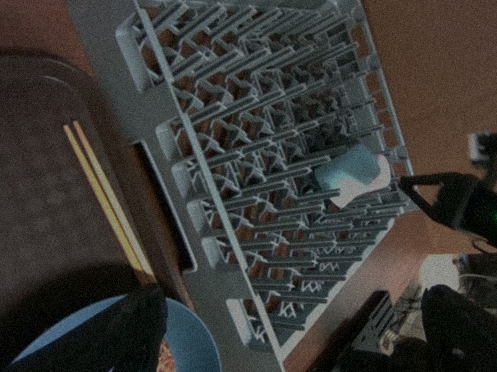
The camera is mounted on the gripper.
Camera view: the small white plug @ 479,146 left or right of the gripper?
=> right
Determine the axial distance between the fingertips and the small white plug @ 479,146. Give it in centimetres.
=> 32
